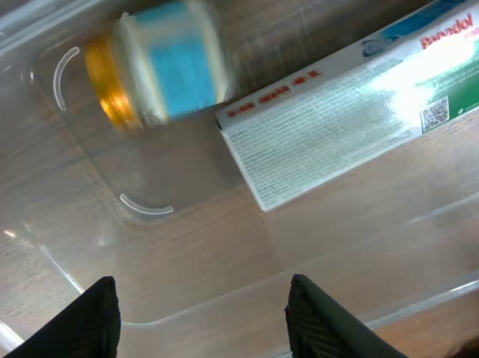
**Would the gripper have to move left or right to meet the box near (405, 80)? Answer in a sentence.**
Aligning the TCP with the box near (405, 80) requires a shift to the right.

**Would the gripper have to move left or right to meet the container near (1, 173)? Answer in a sentence.**
Aligning the TCP with the container near (1, 173) requires a shift to the left.

**Along the gripper's pointing direction, would the container near (1, 173) lie beyond a 40 millimeters advance? Answer yes or no.**
Yes.

**Along the line the hand is pointing, how far ahead of the fingertips does the box near (405, 80) lie? Use millimetres. A rough figure will do. Answer in a sentence.**
Depth-wise, along the approach, the box near (405, 80) lies in front of the fingers by 82 millimeters.

**To get the box near (405, 80) straight ahead of the gripper, up or down in its camera view? Answer in a sentence.**
In the gripper's camera frame, the direction toward the box near (405, 80) is up.

